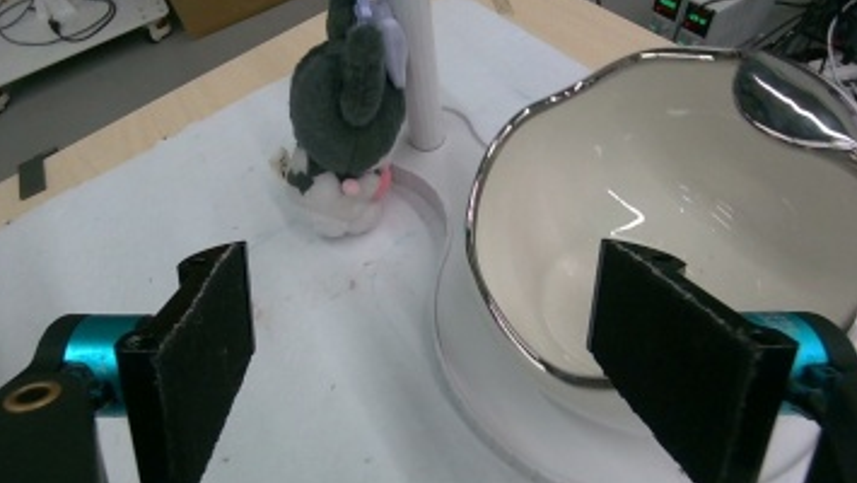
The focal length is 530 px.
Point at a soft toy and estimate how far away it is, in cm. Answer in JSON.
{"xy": [346, 105], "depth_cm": 21.9}
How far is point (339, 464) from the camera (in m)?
0.23
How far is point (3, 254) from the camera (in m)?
0.35
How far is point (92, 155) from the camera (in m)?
0.42
